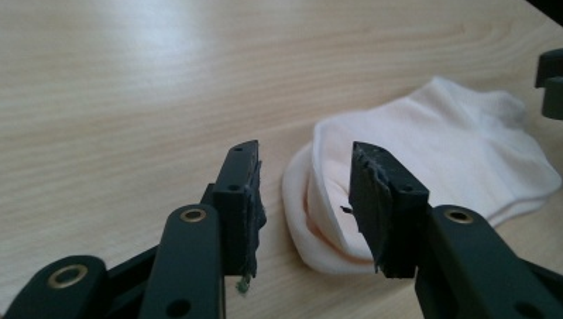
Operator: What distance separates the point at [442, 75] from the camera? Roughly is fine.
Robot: approximately 0.25 m
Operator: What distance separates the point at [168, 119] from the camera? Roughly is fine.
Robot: approximately 0.15 m
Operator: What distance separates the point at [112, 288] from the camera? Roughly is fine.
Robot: approximately 0.06 m
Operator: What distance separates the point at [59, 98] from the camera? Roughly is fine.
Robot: approximately 0.14 m
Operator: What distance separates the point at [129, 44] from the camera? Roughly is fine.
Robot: approximately 0.17 m
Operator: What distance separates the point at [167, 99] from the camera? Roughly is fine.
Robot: approximately 0.16 m
